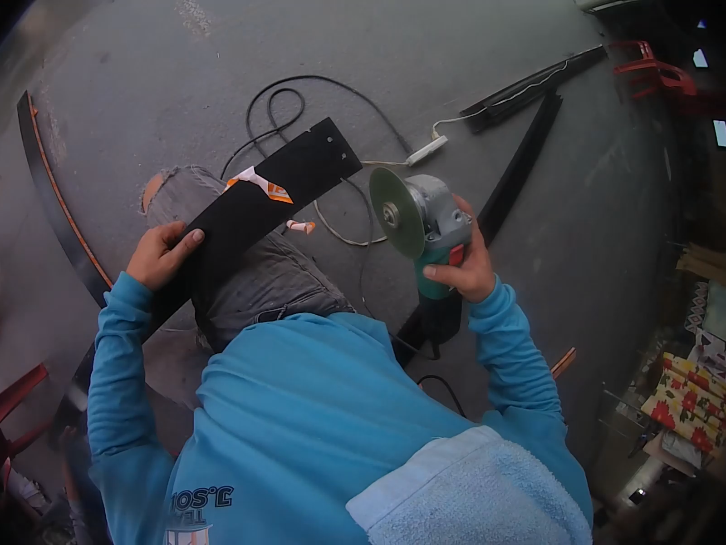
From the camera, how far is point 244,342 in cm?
31.9

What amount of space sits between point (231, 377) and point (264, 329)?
0.091 meters

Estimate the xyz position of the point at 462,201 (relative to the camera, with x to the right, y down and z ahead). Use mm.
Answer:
(120, -86, 313)

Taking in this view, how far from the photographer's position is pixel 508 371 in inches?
12.84

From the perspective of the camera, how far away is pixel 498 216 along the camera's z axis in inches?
35.20

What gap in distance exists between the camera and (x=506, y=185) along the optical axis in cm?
87.4

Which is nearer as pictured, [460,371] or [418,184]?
[418,184]

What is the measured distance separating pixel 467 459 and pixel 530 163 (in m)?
1.091

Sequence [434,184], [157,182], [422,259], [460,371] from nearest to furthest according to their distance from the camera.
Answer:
[434,184] < [422,259] < [157,182] < [460,371]

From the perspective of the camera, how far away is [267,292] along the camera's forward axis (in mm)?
382

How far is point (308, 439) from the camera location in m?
0.181

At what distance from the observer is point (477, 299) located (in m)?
0.313

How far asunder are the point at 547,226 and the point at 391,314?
2.455 feet

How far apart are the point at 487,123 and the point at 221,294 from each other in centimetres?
93.6

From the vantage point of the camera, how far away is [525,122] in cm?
83.9

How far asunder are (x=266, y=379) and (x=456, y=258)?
238mm

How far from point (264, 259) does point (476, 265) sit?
11.53 inches

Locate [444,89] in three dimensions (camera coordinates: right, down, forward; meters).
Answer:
(0.264, -0.590, 0.727)

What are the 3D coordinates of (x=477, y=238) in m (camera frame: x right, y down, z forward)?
(0.141, -0.043, 0.321)

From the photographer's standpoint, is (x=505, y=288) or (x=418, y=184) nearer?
(x=418, y=184)

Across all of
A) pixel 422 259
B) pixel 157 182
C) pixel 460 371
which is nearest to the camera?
pixel 422 259

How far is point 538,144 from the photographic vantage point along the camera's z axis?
87.4 cm
